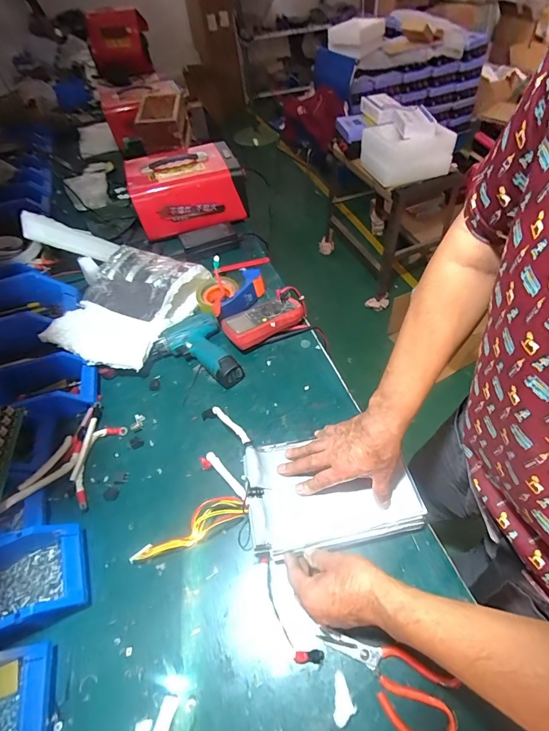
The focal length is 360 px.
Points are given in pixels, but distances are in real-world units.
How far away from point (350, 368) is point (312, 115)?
177.5cm

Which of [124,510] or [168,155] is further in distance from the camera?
[168,155]

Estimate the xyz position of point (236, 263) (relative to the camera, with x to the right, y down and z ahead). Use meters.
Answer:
(-0.094, -0.273, 0.986)

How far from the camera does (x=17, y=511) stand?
0.602 metres

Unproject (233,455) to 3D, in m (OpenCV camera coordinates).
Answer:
(-0.069, 0.161, 0.645)

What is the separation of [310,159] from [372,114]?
0.912 meters

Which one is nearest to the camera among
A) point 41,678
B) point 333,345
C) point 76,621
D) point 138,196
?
point 41,678

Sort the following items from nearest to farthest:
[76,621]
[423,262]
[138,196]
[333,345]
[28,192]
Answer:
[76,621] < [138,196] < [28,192] < [333,345] < [423,262]

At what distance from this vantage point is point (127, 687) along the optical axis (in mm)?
466

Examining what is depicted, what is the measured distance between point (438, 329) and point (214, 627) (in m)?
0.497

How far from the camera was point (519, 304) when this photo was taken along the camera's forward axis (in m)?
0.239

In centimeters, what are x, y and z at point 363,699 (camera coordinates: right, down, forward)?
(11.2, 41.4, 43.0)

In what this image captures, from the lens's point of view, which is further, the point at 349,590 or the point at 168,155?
the point at 168,155

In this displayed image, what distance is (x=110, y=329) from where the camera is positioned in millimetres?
799

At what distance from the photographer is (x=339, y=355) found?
1.736 metres

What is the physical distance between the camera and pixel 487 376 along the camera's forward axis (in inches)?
11.91

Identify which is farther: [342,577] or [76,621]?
[76,621]

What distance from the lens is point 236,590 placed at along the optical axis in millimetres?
530

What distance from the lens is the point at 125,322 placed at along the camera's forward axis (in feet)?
2.652

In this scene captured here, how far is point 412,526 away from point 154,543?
40.0 centimetres

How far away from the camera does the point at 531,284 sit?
0.741 ft

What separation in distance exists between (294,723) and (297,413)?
0.433 meters

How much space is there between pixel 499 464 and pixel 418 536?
286 millimetres
